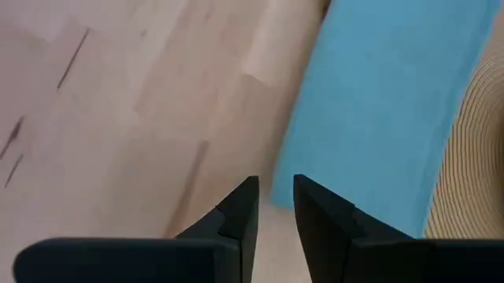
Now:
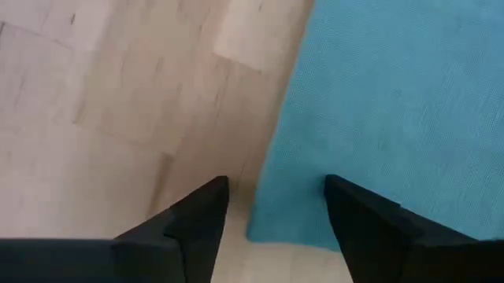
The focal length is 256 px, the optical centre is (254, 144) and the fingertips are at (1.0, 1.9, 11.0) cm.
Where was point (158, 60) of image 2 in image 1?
[204, 73]
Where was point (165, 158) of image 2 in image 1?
[203, 143]
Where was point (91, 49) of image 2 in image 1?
[155, 59]
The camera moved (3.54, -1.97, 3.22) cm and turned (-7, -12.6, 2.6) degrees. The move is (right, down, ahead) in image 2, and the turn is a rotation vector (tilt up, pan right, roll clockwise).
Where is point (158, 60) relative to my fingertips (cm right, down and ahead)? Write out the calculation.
Match in image 1: (204, 73)
Lens distortion: small
Corrected for the turn = (204, 73) rotated by (7, 12.6, -2.6) degrees = (256, 41)
Shift in x = 256 - 158 = 98 px
Pixels from centre = 256 - 254 = 2 px
Depth = (focal length * move right - pixels from centre * move ahead) / shift = (256 * 3.54 - 2 * 3.22) / 98 = (906.24 - 6.44) / 98 = 899.8 / 98 = 9.2 cm
Right of the camera = (x - centre x) * depth / focal length = (158 - 254) * 9.2 / 256 = -3.4 cm
Down from the camera = (y - centre y) * depth / focal length = (60 - 144) * 9.2 / 256 = -3.0 cm
From the fingertips = (right, down, depth) - fingertips = (-3.4, -3.0, 9.2) - (1.0, 1.9, 11.0) = (-4.4, -4.9, -1.8) cm
Would the fingertips close on that exact spot? no
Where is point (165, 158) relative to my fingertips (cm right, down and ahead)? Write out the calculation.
Match in image 1: (203, 143)
Lens distortion: small
Corrected for the turn = (203, 143) rotated by (7, 12.6, -2.6) degrees = (259, 113)
Shift in x = 259 - 165 = 94 px
Pixels from centre = 259 - 254 = 5 px
Depth = (focal length * move right - pixels from centre * move ahead) / shift = (256 * 3.54 - 5 * 3.22) / 94 = (906.24 - 16.1) / 94 = 890.14 / 94 = 9.5 cm
Right of the camera = (x - centre x) * depth / focal length = (165 - 254) * 9.5 / 256 = -3.3 cm
Down from the camera = (y - centre y) * depth / focal length = (158 - 144) * 9.5 / 256 = 0.5 cm
From the fingertips = (right, down, depth) - fingertips = (-3.3, 0.5, 9.5) - (1.0, 1.9, 11.0) = (-4.3, -1.4, -1.5) cm
Would the fingertips close on that exact spot? no
